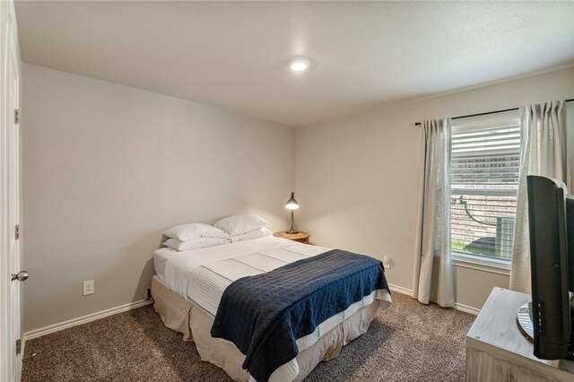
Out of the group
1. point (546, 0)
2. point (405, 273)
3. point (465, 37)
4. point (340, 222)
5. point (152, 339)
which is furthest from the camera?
point (340, 222)

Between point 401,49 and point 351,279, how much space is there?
183 centimetres

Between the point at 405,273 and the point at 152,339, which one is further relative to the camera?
the point at 405,273

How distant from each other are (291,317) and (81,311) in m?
2.21

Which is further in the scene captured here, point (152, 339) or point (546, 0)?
point (152, 339)

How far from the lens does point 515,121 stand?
2584mm

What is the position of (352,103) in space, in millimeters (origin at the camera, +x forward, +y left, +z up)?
(3289, -816, 1083)

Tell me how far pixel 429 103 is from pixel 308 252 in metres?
2.20

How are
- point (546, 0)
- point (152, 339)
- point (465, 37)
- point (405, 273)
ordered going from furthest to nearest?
point (405, 273), point (152, 339), point (465, 37), point (546, 0)

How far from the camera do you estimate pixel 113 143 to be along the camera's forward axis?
8.80ft

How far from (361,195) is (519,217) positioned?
1.67 metres

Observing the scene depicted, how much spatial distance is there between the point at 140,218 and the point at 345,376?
2.45m

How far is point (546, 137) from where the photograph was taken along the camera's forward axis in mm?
2326

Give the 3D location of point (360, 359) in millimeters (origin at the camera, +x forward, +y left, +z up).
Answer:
(2059, -574, -1304)

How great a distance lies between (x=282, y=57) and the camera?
84.3 inches

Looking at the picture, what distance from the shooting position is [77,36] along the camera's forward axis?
6.11ft

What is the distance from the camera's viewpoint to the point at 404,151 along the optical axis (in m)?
3.27

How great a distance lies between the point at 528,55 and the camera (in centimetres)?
210

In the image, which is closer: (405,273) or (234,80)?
(234,80)

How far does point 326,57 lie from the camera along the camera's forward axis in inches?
84.0

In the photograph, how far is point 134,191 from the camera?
2.82 meters

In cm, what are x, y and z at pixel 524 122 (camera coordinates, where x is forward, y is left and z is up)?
(246, -220, 64)

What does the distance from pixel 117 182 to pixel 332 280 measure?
2317 millimetres
